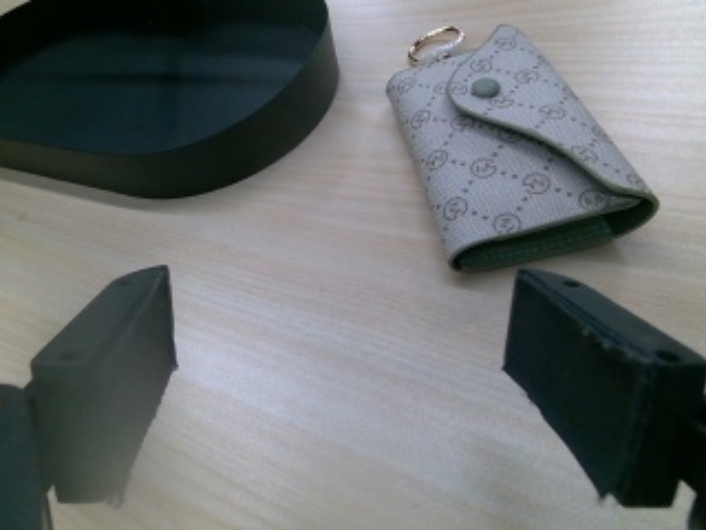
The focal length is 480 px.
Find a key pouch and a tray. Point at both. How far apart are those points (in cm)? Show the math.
Key pouch: at (539, 193), depth ≈ 15.7 cm
Tray: at (133, 98), depth ≈ 29.4 cm
Offset across the image ≈ 19.7 cm
Depth offset = 29.4 − 15.7 = 13.7 cm
Straight-line distance = √(offset across the image² + depth offset²) = √(19.7² + 13.7²) = 24.0 cm
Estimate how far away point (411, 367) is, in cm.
15.5
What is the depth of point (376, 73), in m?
0.25
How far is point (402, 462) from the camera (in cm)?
14.0
